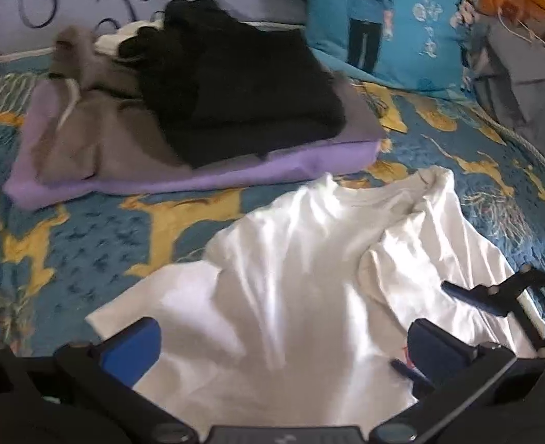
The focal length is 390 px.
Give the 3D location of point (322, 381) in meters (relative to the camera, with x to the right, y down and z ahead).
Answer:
(0.033, 0.106, 0.245)

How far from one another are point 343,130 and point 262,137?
94 millimetres

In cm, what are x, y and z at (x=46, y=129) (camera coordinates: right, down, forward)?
(-23.2, -9.5, 34.3)

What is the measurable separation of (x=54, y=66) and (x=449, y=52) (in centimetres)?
64.5

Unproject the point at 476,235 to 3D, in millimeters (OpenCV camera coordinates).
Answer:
(214, 14, 371)

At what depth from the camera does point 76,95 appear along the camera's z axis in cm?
35.4

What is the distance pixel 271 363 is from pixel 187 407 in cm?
6.5

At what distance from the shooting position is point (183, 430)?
0.199 ft

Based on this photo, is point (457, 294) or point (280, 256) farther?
point (280, 256)

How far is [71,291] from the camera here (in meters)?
0.277

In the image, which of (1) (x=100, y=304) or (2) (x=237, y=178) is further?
(2) (x=237, y=178)

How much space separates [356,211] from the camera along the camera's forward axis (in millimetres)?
364

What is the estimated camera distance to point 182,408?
21.6cm

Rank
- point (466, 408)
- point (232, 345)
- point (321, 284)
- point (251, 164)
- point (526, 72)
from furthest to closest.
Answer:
point (526, 72), point (251, 164), point (321, 284), point (232, 345), point (466, 408)

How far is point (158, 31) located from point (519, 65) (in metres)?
0.665

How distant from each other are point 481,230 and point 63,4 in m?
0.670

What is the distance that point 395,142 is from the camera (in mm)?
487

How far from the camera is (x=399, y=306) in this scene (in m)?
0.306

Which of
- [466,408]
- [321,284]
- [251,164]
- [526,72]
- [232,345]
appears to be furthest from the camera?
[526,72]

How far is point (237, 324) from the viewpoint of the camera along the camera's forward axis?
0.265 metres

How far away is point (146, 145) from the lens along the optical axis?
1.040 feet

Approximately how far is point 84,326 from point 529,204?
58.5 cm

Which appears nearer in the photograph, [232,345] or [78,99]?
[232,345]
